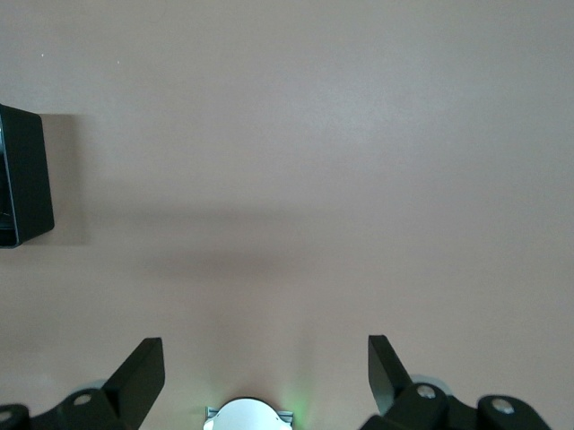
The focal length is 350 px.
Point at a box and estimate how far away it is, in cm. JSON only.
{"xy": [22, 179], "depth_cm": 58.6}
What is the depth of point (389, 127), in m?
0.62
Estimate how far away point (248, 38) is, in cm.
60.0
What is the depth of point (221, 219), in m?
0.66
